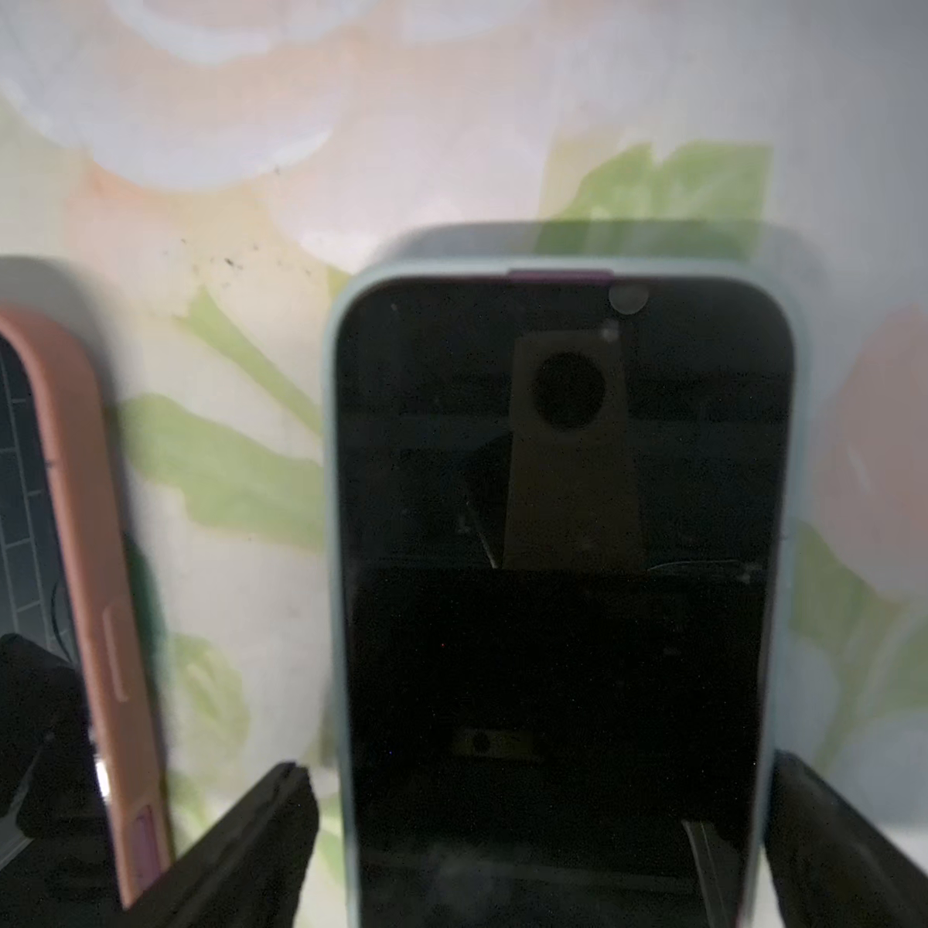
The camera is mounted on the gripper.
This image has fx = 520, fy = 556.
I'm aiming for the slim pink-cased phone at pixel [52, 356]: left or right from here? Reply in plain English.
To reach the slim pink-cased phone at pixel [52, 356], the hand has to go left.
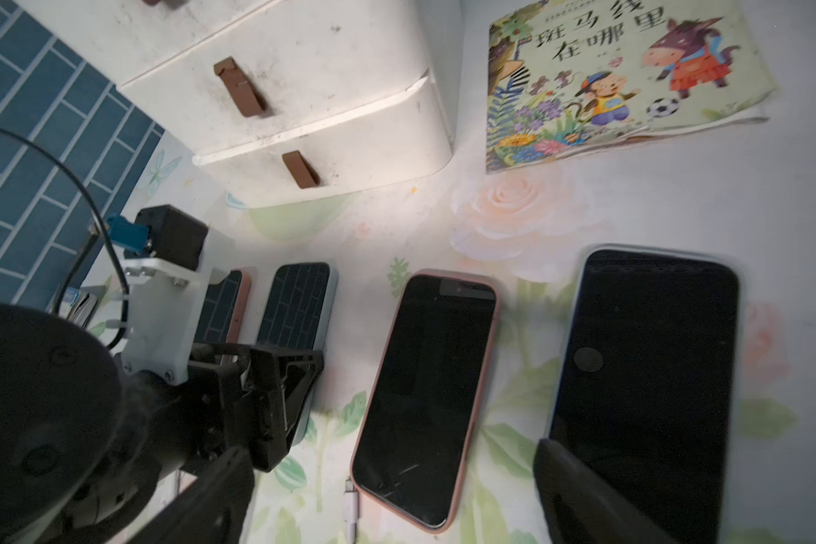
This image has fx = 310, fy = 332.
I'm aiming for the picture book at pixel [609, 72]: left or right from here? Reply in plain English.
To reach the picture book at pixel [609, 72], the hand has to go right.
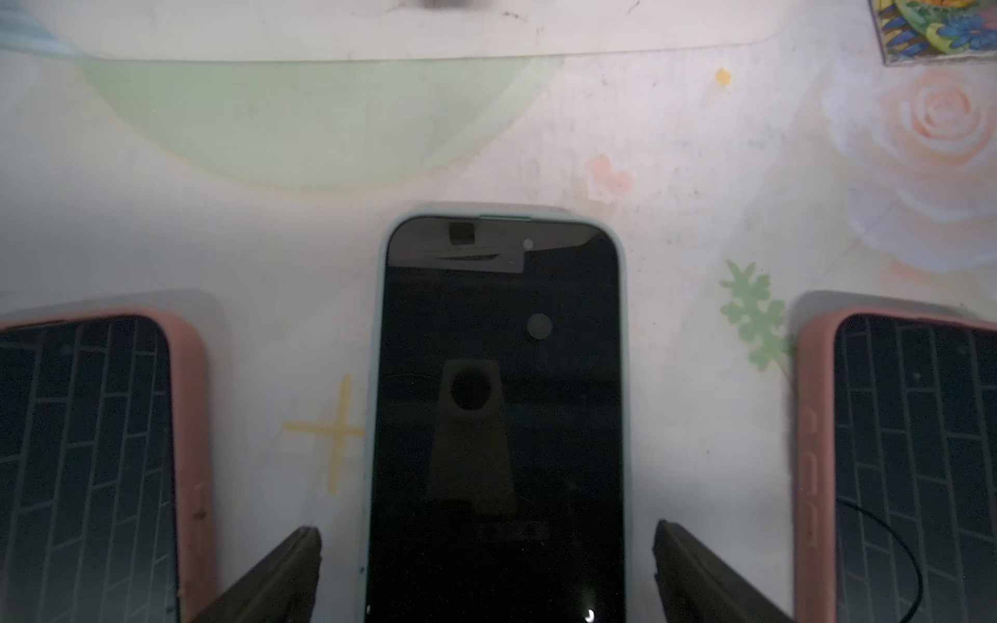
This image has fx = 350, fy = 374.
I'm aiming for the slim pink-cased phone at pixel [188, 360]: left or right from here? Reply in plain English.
To reach the slim pink-cased phone at pixel [188, 360], the hand has to go left.
